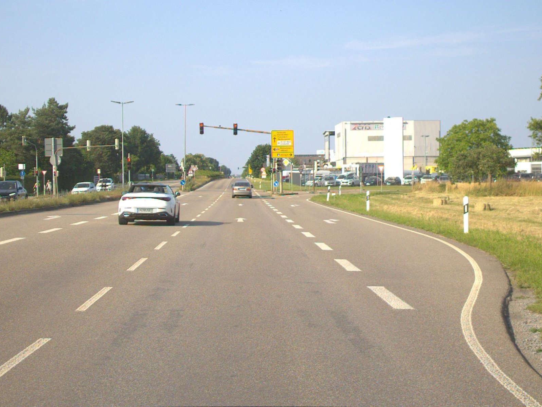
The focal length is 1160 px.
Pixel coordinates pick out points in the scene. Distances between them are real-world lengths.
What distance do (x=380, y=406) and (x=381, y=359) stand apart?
2.01m

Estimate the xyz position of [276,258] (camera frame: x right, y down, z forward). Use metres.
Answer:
(0.10, 1.06, 22.56)

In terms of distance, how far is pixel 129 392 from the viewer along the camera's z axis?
27.0 ft

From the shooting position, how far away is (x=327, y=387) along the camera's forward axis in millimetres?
8635

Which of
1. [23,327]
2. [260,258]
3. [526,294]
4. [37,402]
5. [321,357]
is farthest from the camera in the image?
[260,258]

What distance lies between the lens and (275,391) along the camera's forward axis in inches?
332

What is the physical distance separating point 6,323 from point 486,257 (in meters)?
13.7

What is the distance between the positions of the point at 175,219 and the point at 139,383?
29115 mm

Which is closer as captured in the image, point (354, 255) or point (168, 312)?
point (168, 312)

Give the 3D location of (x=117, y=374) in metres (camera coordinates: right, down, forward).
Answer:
(-1.21, 1.34, 9.11)

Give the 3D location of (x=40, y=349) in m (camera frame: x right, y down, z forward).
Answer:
(-2.03, 1.27, 10.19)

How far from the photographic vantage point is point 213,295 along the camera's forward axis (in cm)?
1524

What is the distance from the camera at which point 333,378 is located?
29.7 feet

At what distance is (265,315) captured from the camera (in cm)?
1301

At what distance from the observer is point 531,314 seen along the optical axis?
46.3 ft

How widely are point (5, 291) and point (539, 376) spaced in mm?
8109

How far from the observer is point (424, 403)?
26.3 feet

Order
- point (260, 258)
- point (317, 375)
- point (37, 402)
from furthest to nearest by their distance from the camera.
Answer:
point (260, 258) → point (317, 375) → point (37, 402)

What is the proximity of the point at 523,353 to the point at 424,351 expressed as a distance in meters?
0.93

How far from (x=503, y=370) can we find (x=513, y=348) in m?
1.25

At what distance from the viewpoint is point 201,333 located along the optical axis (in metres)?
11.5

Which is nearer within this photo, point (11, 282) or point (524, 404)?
point (524, 404)

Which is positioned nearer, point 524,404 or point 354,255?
point 524,404
